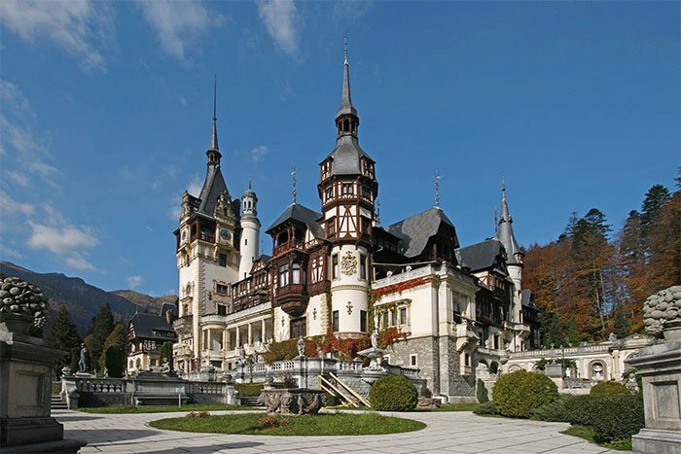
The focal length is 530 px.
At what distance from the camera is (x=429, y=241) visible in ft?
163

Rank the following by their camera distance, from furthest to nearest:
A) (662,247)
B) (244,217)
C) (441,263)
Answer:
(244,217) → (662,247) → (441,263)

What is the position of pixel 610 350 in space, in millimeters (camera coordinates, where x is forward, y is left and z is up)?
(47750, -24311, -11126)

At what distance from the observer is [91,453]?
10.1 m

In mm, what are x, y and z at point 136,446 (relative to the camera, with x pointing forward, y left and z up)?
(11047, 4246, -4581)

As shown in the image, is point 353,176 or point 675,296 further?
point 353,176

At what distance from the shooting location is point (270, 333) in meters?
52.5

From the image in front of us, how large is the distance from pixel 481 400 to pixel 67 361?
59.2 metres

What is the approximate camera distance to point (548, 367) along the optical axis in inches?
1490

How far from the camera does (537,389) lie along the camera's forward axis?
788 inches

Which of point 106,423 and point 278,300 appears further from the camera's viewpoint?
point 278,300

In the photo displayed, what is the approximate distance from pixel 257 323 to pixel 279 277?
7.97 m

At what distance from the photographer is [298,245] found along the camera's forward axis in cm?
4919

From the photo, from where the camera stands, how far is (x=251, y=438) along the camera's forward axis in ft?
41.4

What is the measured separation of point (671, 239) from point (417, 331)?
28.2 meters

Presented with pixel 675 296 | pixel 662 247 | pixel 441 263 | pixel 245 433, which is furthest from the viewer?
pixel 662 247

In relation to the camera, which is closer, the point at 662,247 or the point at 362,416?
the point at 362,416

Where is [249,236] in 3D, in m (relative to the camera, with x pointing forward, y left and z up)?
(67.56, 11.59, -1.24)

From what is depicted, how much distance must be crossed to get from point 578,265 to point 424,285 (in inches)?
1378

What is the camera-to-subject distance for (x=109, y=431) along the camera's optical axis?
47.7 ft

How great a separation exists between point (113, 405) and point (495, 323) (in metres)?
37.3

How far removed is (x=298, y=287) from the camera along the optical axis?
47.7 m

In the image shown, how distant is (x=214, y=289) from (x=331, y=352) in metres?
26.7
